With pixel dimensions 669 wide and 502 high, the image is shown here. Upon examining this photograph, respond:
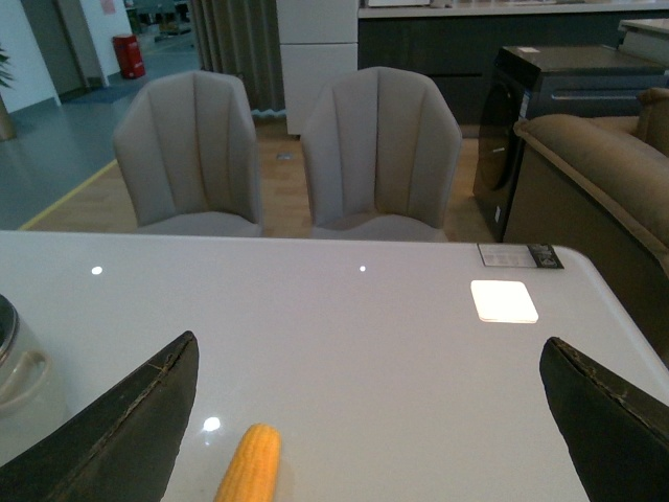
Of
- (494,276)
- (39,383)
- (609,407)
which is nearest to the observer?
(609,407)

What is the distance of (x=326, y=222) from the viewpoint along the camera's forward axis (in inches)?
52.50

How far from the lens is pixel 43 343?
0.589 m

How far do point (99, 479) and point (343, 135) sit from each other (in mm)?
1216

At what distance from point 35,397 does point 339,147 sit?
0.994m

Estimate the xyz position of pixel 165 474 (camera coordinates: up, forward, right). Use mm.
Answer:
(-45, 85, -35)

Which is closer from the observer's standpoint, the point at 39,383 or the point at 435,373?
the point at 39,383

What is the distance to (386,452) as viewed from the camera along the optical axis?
1.455ft

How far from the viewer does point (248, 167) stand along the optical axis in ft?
4.017

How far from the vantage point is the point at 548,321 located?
62.6cm

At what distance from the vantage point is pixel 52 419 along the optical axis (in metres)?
0.439

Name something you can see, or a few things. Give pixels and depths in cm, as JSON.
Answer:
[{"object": "small label", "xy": [520, 255], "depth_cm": 77.1}]

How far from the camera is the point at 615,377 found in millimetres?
83

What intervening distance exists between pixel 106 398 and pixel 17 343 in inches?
16.48

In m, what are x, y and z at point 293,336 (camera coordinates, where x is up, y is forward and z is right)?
(-0.116, 0.603, -0.060)

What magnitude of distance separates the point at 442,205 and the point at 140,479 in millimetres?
1222

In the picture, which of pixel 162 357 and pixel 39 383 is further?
pixel 39 383

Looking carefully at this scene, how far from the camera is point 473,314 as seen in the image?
2.101 feet
